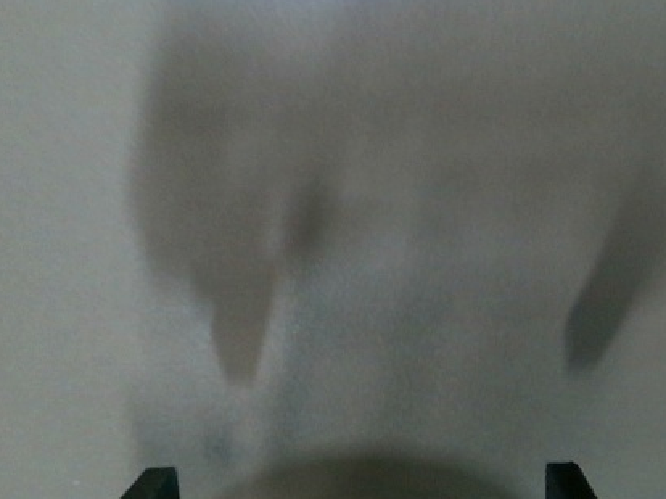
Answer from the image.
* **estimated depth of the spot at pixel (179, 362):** 17.3 cm.
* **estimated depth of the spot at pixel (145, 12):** 13.4 cm.
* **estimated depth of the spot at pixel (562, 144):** 13.7 cm.
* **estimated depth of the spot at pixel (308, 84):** 13.7 cm.
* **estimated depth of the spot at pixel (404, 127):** 13.9 cm.
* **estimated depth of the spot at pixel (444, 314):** 15.9 cm.
